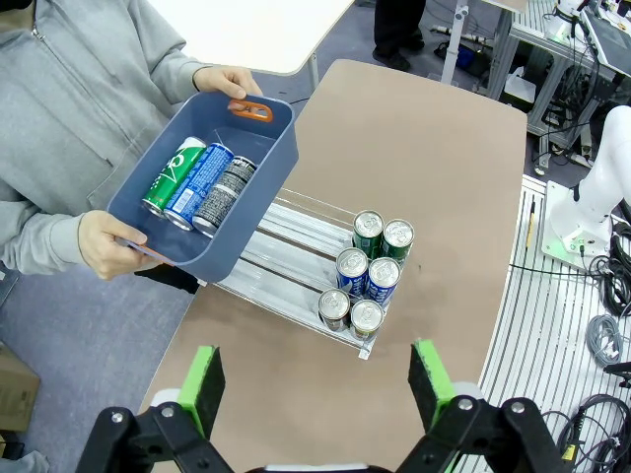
The vector from the dispenser at pixel (286, 246) to the spot at pixel (478, 116) has a length of 627 millimetres.
Of the spot at pixel (449, 191) and the spot at pixel (333, 322), the one nearer the lens is the spot at pixel (333, 322).
Comparing the spot at pixel (438, 174) with the spot at pixel (45, 195), the object at greater depth is the spot at pixel (438, 174).
The camera depth at the dispenser at pixel (286, 246) is 738 millimetres.
The straight-line distance between the spot at pixel (438, 174) and the spot at pixel (264, 70) is 621 millimetres.
